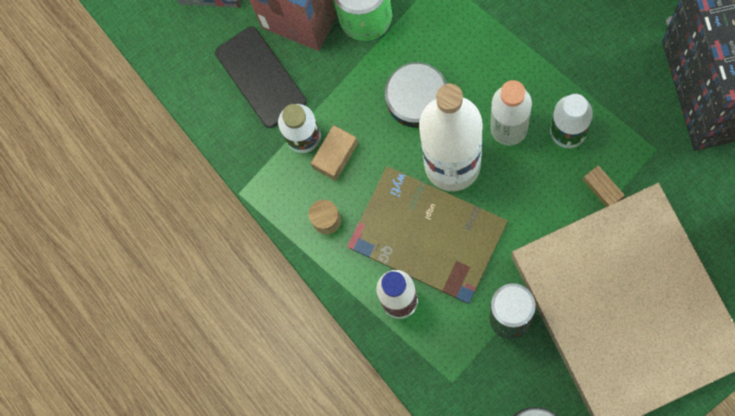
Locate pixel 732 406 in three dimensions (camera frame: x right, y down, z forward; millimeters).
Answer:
(656, 357, 2290)

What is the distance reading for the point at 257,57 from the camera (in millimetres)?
1767

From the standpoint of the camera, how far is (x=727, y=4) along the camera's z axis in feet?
4.95

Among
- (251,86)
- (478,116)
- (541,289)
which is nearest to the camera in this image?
(478,116)

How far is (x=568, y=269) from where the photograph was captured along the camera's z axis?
163.9 centimetres

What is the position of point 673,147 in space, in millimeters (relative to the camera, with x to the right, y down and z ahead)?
(409, -80, 1702)

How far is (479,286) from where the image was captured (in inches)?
66.19

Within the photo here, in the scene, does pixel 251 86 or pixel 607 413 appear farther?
pixel 251 86

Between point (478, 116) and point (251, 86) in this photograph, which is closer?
point (478, 116)

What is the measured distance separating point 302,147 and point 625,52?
45.8cm

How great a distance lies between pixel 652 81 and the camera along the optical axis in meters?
1.72

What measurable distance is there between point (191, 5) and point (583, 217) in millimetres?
625

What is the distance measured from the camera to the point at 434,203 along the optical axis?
170.0 cm

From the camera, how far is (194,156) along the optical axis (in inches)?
97.27

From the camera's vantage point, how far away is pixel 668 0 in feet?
5.73

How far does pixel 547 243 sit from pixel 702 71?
29.1cm

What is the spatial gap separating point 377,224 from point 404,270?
7.2cm

